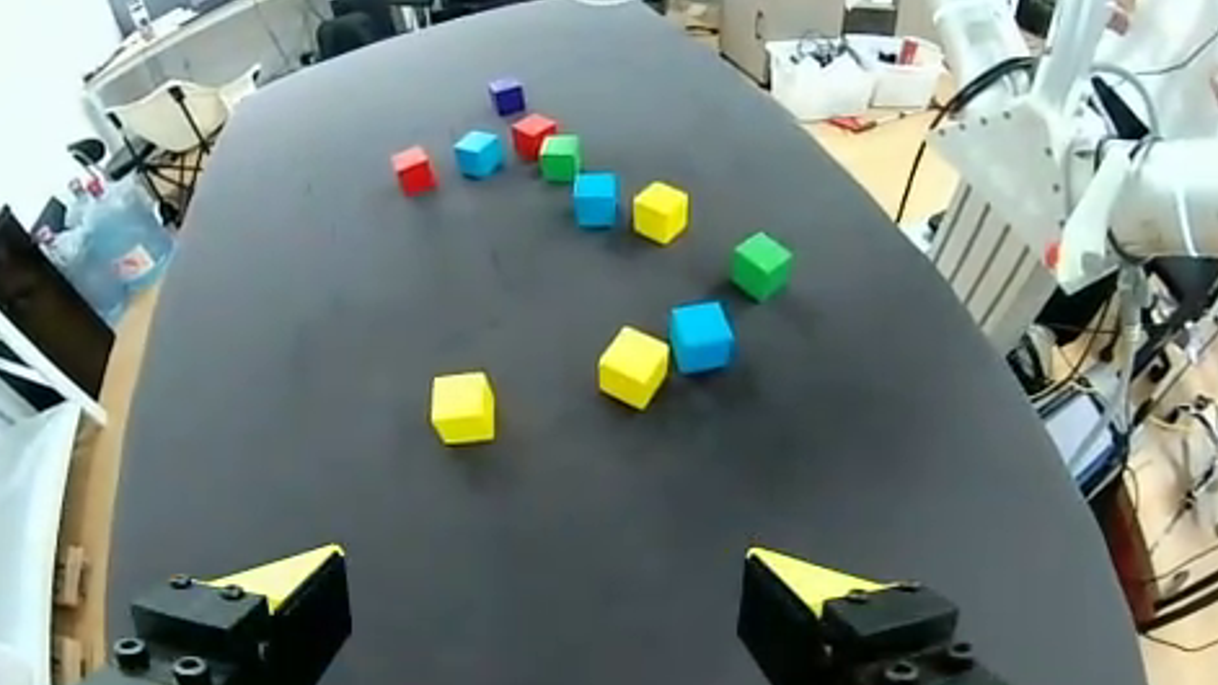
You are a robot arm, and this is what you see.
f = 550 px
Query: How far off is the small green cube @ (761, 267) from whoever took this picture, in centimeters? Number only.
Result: 33.3
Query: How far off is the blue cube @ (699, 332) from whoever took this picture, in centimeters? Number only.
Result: 31.1
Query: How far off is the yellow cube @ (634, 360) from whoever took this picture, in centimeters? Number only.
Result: 30.5
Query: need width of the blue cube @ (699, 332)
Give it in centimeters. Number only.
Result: 3.9
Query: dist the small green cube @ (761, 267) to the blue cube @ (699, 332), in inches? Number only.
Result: 2.8
